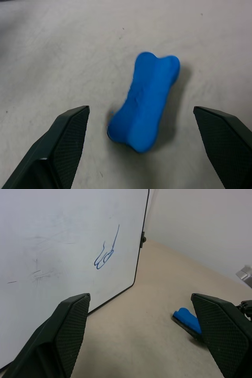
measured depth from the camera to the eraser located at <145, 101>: 10.8cm.
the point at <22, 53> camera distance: 16.8cm.
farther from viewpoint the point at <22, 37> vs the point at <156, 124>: The point at <22, 37>.
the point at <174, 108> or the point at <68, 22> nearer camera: The point at <174, 108>.
